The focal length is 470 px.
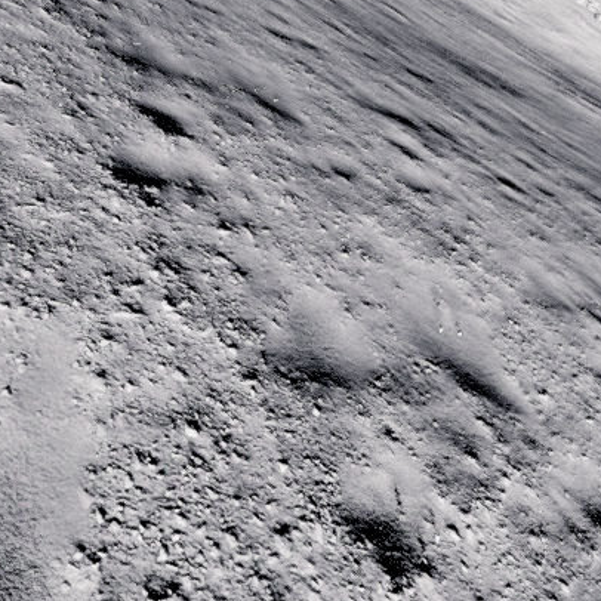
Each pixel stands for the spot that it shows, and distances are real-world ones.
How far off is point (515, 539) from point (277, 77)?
20.4ft

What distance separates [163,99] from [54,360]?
3.38 meters

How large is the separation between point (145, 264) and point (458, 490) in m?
2.82

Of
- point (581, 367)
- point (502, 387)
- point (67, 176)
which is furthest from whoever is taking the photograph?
point (581, 367)

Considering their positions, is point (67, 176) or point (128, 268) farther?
point (67, 176)

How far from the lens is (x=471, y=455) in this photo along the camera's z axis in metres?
4.03

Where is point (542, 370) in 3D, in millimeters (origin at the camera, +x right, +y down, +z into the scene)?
(2457, 698, 5334)

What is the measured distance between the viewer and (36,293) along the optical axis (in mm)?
2796

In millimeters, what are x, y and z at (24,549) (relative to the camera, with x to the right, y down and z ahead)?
(-1261, 1129, 2110)

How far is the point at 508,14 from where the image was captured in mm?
36972

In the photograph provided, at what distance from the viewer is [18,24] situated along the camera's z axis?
437 centimetres

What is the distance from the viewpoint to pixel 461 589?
3.26m

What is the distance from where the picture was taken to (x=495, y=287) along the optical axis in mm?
5913

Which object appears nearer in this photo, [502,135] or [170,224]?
[170,224]

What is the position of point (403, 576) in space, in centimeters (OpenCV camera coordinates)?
(59, 164, 309)

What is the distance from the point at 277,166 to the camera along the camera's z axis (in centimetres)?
518

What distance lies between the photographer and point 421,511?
345cm

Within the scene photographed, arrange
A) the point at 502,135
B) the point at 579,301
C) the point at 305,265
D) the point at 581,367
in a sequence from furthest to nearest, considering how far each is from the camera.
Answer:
the point at 502,135
the point at 579,301
the point at 581,367
the point at 305,265

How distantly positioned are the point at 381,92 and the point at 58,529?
871 centimetres

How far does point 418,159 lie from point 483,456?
15.7ft

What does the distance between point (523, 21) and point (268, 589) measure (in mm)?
45632

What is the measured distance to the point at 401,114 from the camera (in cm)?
852
